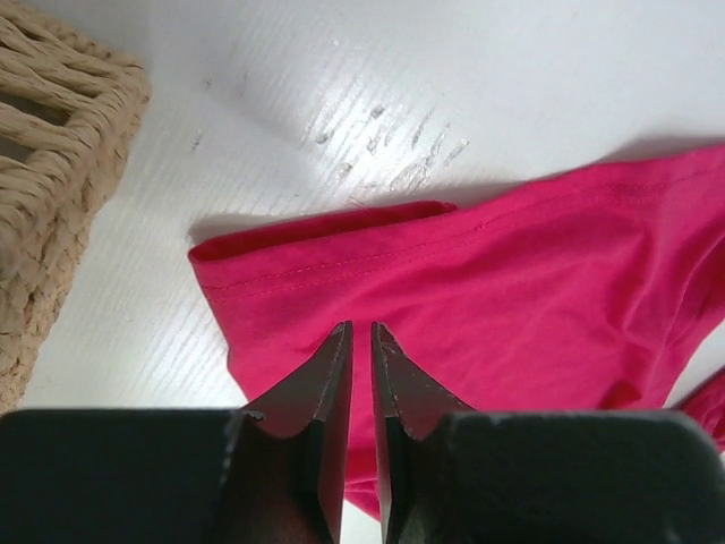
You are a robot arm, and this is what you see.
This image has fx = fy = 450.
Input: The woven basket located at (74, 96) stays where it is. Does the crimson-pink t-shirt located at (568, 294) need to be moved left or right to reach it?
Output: left
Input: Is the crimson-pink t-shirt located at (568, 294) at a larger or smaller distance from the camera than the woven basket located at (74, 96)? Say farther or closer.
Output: farther
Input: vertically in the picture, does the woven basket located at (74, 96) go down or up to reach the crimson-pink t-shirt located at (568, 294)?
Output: down
